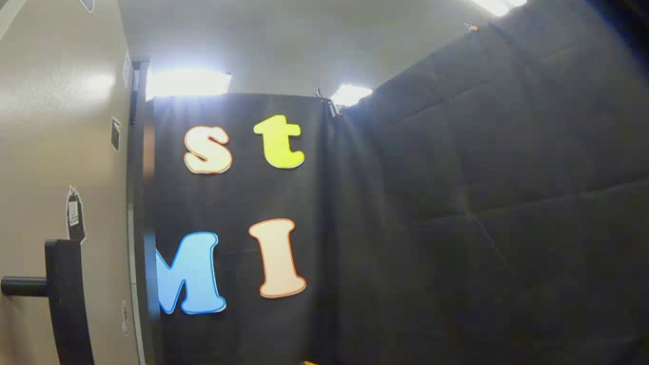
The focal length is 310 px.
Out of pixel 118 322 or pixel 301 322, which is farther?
pixel 301 322

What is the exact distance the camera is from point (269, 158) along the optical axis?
1.208m

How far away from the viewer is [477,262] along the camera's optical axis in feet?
2.421

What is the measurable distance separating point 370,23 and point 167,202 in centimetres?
222.9

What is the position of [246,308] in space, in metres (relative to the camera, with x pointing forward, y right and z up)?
(0.893, -0.237, -0.466)

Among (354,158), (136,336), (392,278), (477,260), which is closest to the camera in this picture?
(136,336)

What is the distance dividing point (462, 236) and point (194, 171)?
93.4cm

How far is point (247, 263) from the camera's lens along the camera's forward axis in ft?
3.167

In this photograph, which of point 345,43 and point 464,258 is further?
point 345,43

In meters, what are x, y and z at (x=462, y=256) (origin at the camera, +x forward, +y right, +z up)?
(0.777, 0.406, -0.206)

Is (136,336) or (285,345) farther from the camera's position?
(285,345)

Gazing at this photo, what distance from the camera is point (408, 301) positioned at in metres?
0.846

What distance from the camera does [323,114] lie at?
4.752 feet

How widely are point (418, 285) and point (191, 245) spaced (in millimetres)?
743

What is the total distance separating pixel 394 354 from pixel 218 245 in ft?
2.350

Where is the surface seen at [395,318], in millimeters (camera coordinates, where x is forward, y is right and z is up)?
(850, 251, -454)

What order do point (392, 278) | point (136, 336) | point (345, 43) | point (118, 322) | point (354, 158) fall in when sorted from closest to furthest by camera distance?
1. point (118, 322)
2. point (136, 336)
3. point (392, 278)
4. point (354, 158)
5. point (345, 43)

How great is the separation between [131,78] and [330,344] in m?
1.069

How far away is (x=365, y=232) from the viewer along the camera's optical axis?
1.049 metres

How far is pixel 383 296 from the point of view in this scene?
2.980 feet

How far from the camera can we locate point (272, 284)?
3.165ft

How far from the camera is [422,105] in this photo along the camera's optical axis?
3.342 ft

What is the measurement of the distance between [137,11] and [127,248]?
227.1 centimetres
